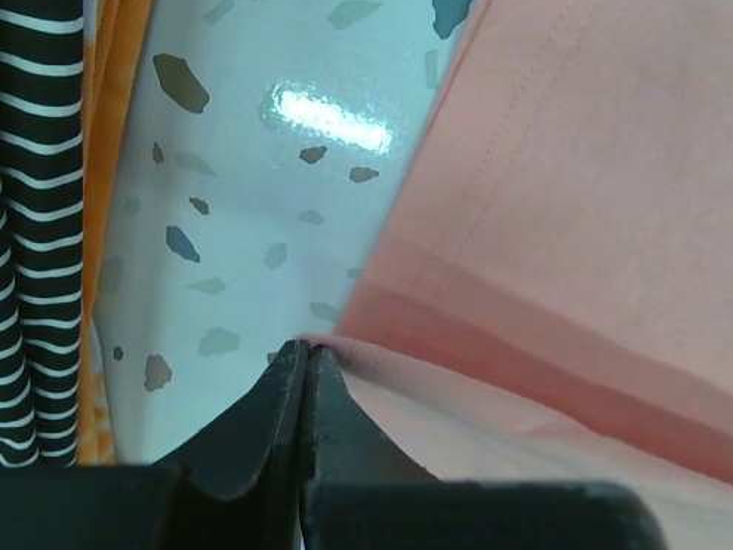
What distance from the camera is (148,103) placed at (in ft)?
0.586

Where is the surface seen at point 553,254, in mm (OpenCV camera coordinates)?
(55, -6, 173)

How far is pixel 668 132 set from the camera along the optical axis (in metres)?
0.152

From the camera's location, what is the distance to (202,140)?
0.594 ft

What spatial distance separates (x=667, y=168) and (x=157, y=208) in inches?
6.22

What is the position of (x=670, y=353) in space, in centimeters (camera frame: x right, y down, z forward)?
(9.3, 2.4, 18.0)

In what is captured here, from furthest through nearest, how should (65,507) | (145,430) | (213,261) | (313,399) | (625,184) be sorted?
(145,430), (213,261), (625,184), (313,399), (65,507)

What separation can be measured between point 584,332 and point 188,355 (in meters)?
0.144

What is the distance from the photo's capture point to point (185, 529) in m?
0.040

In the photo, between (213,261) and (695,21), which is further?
(213,261)

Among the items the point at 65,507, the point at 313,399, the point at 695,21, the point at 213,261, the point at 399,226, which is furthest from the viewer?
the point at 213,261

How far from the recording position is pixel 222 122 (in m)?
0.177

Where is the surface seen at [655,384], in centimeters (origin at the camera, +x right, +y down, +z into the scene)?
(9.1, 3.4, 18.6)

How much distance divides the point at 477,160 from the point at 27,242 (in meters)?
0.126

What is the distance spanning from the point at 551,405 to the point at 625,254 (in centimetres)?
5.8

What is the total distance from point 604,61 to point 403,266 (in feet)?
0.264

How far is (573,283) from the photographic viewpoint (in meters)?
0.176

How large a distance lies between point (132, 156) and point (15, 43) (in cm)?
6.7

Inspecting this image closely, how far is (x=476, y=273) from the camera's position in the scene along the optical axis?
0.181m

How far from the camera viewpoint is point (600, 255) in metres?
0.170

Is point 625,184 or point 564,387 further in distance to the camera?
point 564,387

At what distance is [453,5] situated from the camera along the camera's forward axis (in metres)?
0.149

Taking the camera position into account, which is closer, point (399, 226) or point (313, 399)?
point (313, 399)
